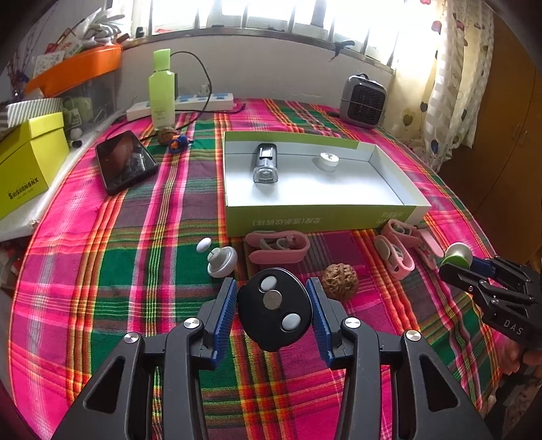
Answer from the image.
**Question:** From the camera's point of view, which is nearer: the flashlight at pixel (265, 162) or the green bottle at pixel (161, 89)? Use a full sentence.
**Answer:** Measured from the camera, the closer of the flashlight at pixel (265, 162) and the green bottle at pixel (161, 89) is the flashlight.

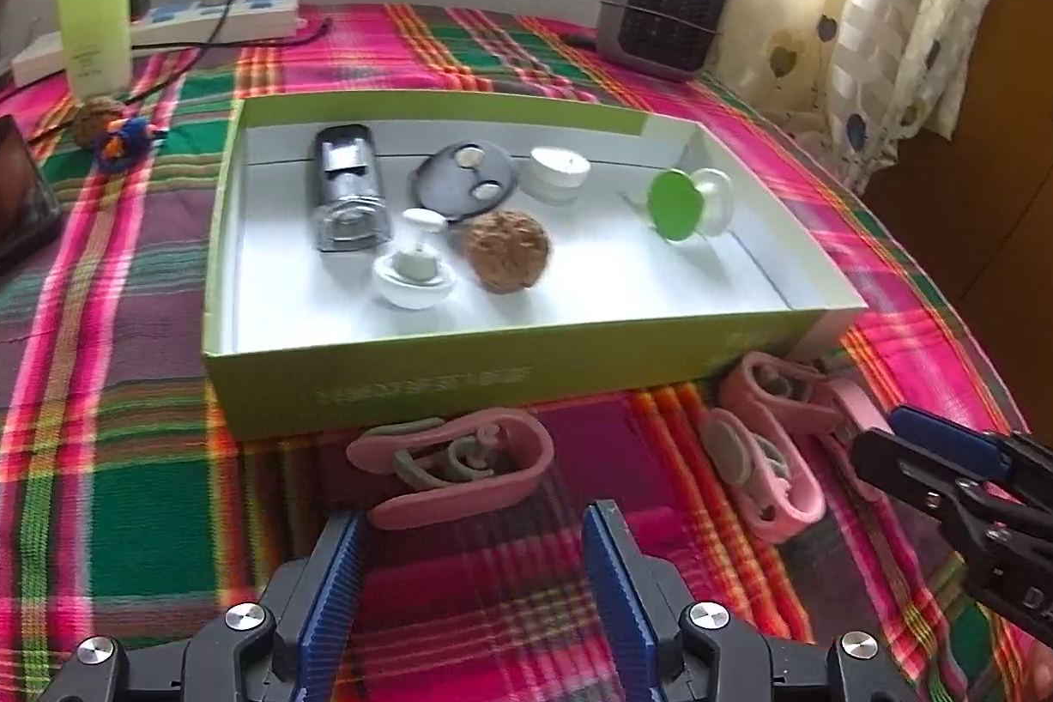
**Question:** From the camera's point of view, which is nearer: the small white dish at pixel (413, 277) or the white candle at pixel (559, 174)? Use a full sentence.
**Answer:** Measured from the camera, the closer of the small white dish at pixel (413, 277) and the white candle at pixel (559, 174) is the small white dish.

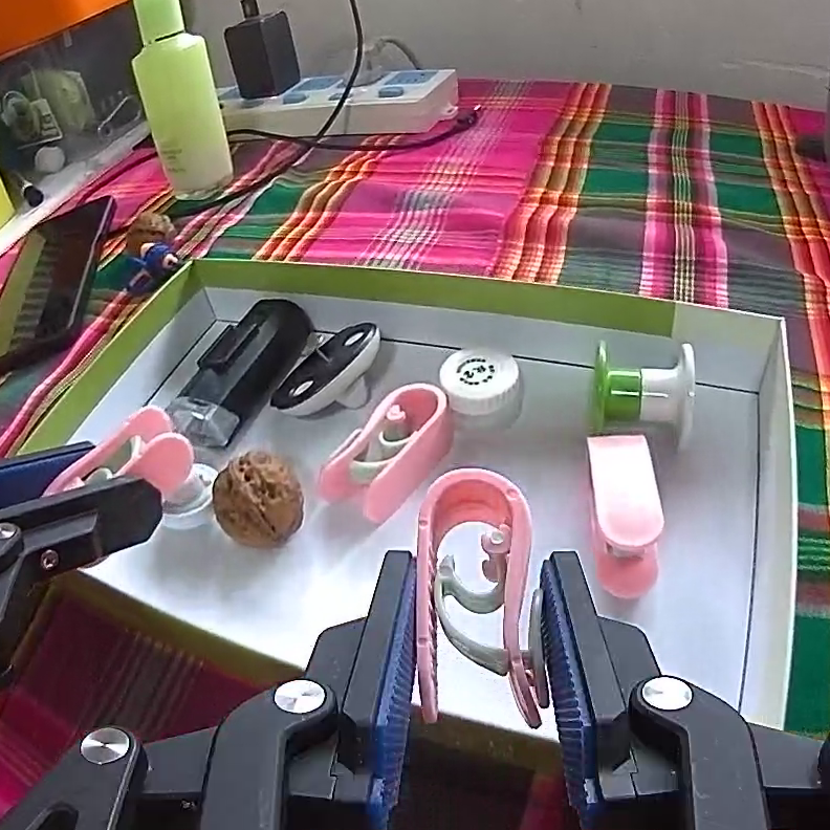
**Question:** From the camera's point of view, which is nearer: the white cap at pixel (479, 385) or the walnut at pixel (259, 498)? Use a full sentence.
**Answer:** Measured from the camera, the closer of the white cap at pixel (479, 385) and the walnut at pixel (259, 498) is the walnut.

